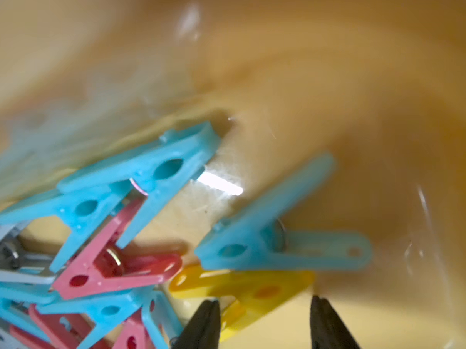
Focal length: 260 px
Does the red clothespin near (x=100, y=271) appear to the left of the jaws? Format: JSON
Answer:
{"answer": true}
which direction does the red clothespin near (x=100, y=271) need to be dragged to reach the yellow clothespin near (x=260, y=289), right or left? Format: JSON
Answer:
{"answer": "right"}
